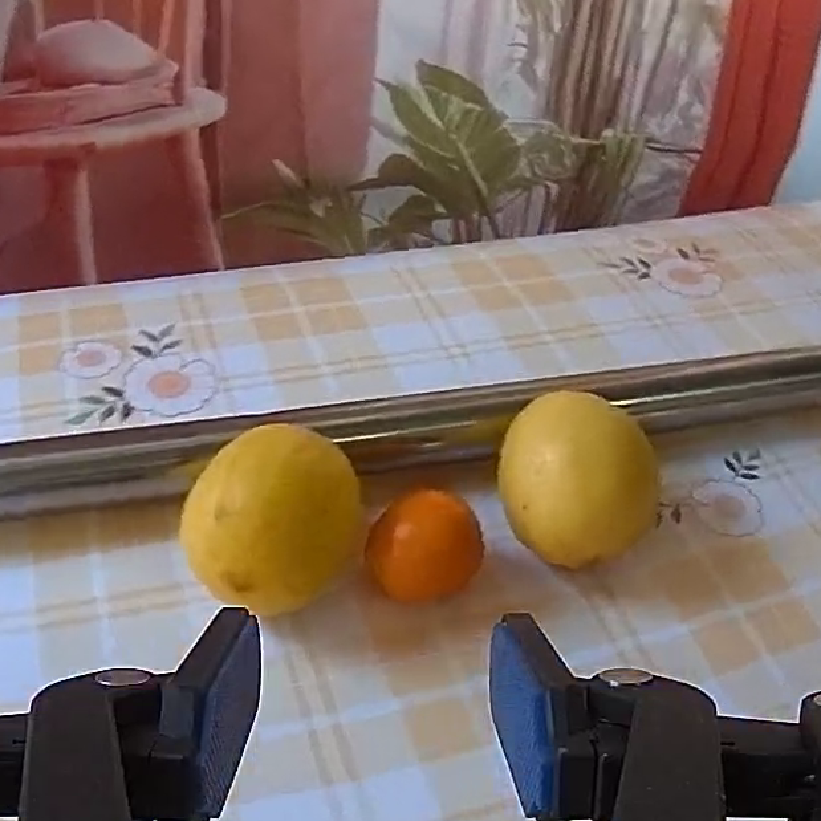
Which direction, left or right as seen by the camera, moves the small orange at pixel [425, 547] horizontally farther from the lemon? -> right
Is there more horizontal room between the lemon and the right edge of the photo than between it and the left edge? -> yes
